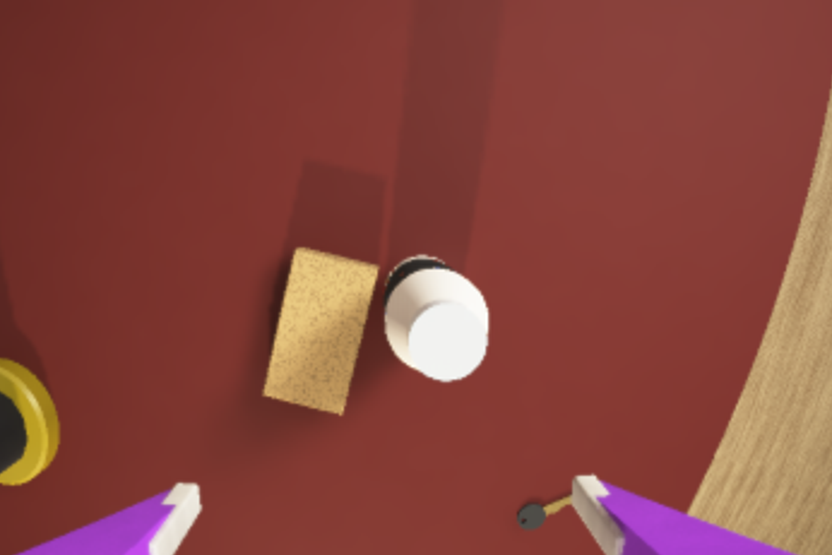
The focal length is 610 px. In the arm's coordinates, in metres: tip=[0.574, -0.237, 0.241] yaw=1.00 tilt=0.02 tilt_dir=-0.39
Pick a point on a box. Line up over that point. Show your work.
Box: at (321, 330)
Spot straight below the gripper: (380, 319)
Error right in the picture ~ -0.034 m
Error up in the picture ~ -0.001 m
Picture right, in the arm's axes = (cos(yaw), sin(yaw)) = (cos(1.00), sin(1.00)) = (0.540, 0.841)
Picture up, in the arm's axes = (-sin(yaw), cos(yaw)) = (-0.841, 0.540)
Move = error right * picture right + error up * picture up = -0.034 * (0.540, 0.841) + (-0.001) * (-0.841, 0.540) = (-0.018, -0.029) m
New position = tip + move = (0.574, -0.237) + (-0.018, -0.029) = (0.556, -0.266) m
Distance to move = sqrt((-0.018)**2 + (-0.029)**2) = 0.034 m
Lined up before moving (within 0.02 m)? 0.034 >= 0.02, so no
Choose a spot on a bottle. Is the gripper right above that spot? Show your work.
Bottle: at (438, 325)
Spot straight below the gripper: (380, 319)
Error right in the picture ~ 0.022 m
Error up in the picture ~ 0.021 m
Picture right, in the arm's axes = (cos(yaw), sin(yaw)) = (cos(1.00), sin(1.00)) = (0.540, 0.841)
Picture up, in the arm's axes = (-sin(yaw), cos(yaw)) = (-0.841, 0.540)
Move = error right * picture right + error up * picture up = 0.022 * (0.540, 0.841) + 0.021 * (-0.841, 0.540) = (-0.006, 0.030) m
New position = tip + move = (0.574, -0.237) + (-0.006, 0.030) = (0.568, -0.207) m
Distance to move = sqrt((-0.006)**2 + 0.030**2) = 0.031 m
Lined up (within 0.02 m)? 0.031 >= 0.02, so no
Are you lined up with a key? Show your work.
Key: at (539, 512)
Spot straight below the gripper: (380, 319)
Error right in the picture ~ 0.104 m
Error up in the picture ~ -0.135 m
Picture right, in the arm's axes = (cos(yaw), sin(yaw)) = (cos(1.00), sin(1.00)) = (0.540, 0.841)
Picture up, in the arm's axes = (-sin(yaw), cos(yaw)) = (-0.841, 0.540)
Move = error right * picture right + error up * picture up = 0.104 * (0.540, 0.841) + (-0.135) * (-0.841, 0.540) = (0.170, 0.015) m
New position = tip + move = (0.574, -0.237) + (0.170, 0.015) = (0.744, -0.222) m
Distance to move = sqrt(0.170**2 + 0.015**2) = 0.171 m
Lined up (within 0.02 m)? 0.171 >= 0.02, so no
